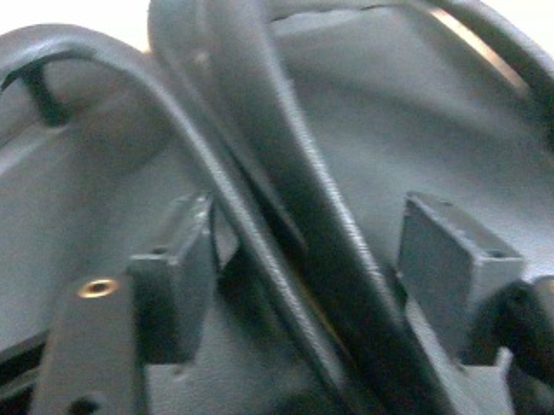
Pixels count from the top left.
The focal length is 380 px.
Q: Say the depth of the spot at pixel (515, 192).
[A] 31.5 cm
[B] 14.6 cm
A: [B]
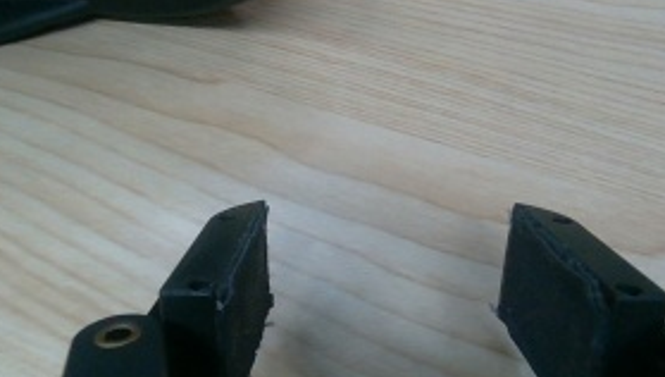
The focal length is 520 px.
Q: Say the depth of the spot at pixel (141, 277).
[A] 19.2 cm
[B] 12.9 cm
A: [B]
